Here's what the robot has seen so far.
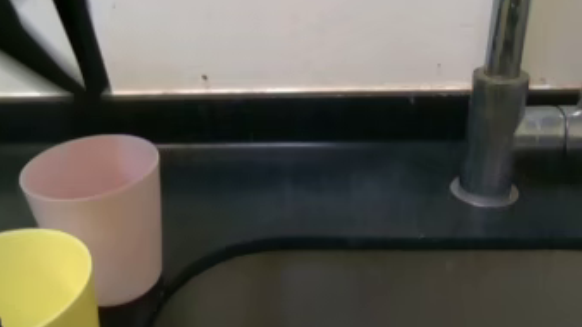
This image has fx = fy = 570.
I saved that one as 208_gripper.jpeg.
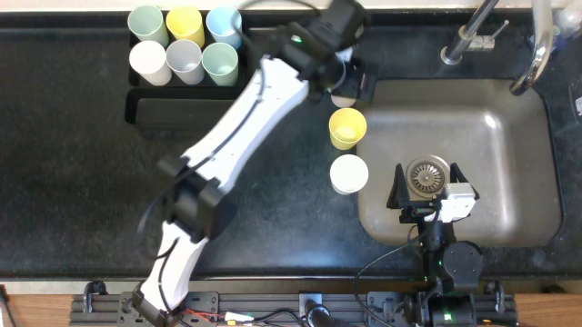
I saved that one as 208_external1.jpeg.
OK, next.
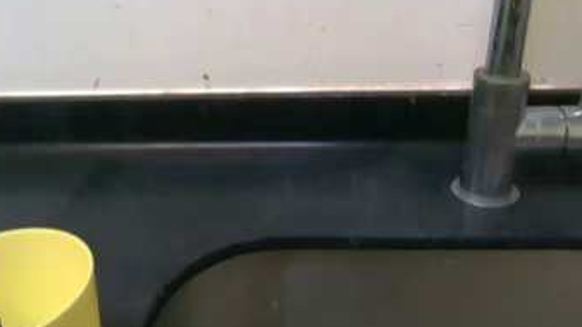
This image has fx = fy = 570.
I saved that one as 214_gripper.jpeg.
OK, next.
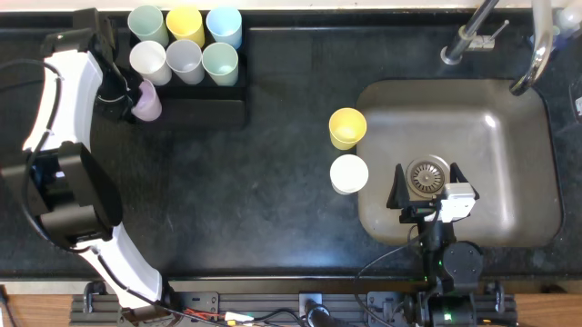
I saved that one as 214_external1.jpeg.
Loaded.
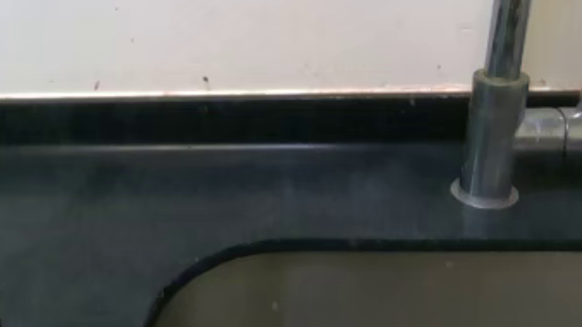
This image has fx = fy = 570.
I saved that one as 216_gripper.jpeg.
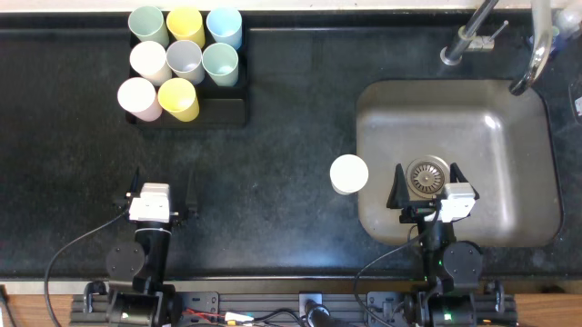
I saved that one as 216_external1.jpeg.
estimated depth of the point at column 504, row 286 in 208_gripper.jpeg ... 36 cm
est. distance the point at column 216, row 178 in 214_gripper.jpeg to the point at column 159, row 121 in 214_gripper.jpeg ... 8 cm
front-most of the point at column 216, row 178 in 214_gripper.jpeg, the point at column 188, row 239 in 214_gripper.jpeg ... the point at column 188, row 239 in 214_gripper.jpeg
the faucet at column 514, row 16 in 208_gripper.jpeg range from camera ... 36 cm
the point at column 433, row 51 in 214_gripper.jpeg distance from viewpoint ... 48 cm
